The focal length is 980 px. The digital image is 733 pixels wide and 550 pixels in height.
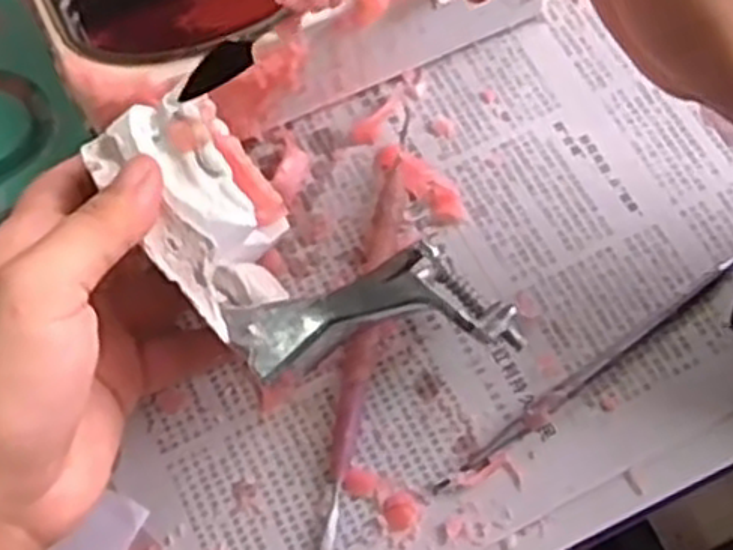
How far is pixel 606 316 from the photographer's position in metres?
0.35

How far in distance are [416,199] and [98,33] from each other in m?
0.13

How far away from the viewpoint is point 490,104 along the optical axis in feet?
1.29

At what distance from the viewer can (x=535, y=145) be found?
1.264 feet

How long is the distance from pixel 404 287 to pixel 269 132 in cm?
13.5

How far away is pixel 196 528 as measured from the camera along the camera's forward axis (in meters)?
0.33

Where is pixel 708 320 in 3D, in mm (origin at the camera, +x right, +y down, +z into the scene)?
(125, 17, 353)

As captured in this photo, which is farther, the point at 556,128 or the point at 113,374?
the point at 556,128

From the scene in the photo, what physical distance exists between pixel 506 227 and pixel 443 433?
0.275 feet

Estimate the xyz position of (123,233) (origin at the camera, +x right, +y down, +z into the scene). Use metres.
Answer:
(-0.068, -0.012, 0.277)

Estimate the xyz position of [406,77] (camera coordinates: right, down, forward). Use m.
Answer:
(0.016, -0.081, 0.399)

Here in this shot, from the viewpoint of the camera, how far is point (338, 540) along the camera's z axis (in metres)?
0.33

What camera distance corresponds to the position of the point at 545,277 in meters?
0.36

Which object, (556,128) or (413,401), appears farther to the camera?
(556,128)

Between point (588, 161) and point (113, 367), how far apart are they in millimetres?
195

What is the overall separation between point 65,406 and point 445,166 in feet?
0.60

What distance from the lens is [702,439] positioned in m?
0.34

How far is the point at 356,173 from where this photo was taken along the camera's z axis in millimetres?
384

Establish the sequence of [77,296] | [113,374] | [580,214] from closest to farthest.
[77,296]
[113,374]
[580,214]

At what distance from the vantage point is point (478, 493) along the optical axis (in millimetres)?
329

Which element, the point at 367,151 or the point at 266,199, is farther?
the point at 367,151

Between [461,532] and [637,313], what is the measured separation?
10.3 cm

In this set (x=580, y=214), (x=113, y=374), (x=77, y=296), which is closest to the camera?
(x=77, y=296)
